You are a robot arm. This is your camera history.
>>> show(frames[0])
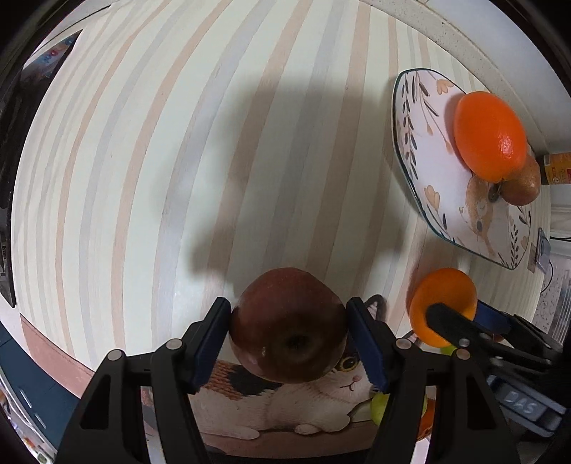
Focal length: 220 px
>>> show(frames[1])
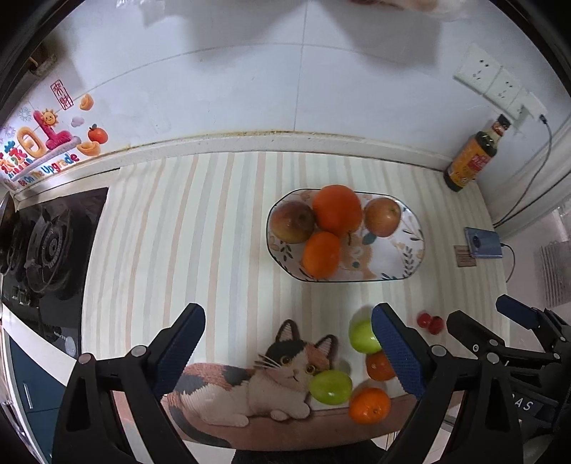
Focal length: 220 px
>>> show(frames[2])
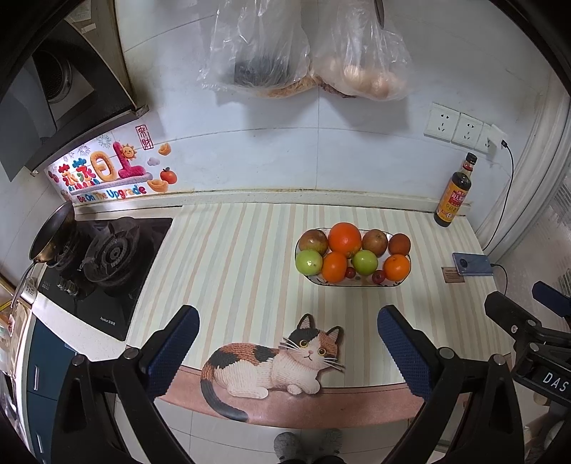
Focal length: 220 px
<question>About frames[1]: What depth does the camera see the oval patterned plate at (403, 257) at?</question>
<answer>34.3 cm.</answer>
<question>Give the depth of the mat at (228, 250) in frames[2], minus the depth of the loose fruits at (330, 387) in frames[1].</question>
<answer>29.8 cm.</answer>
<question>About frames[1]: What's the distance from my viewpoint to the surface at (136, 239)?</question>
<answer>34.3 cm.</answer>
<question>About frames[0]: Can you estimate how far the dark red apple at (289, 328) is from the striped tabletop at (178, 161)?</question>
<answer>12.3 cm.</answer>
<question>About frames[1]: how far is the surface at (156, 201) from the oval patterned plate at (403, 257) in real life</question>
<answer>47.6 cm.</answer>
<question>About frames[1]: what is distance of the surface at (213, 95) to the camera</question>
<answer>29.4 cm.</answer>
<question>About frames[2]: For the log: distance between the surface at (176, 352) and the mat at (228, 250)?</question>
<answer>46.7 cm.</answer>
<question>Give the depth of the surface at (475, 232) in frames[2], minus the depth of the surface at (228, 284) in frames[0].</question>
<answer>44.6 cm.</answer>
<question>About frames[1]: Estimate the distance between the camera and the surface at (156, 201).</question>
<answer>37.2 cm.</answer>
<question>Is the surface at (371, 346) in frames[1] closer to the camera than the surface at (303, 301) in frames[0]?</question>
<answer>No.</answer>
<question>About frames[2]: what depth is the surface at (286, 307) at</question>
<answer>43.9 cm.</answer>
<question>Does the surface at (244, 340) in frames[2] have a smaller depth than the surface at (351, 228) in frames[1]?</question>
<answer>No.</answer>
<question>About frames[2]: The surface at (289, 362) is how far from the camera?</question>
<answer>36.9 cm.</answer>
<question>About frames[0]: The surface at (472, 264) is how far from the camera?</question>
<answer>16.9 cm.</answer>
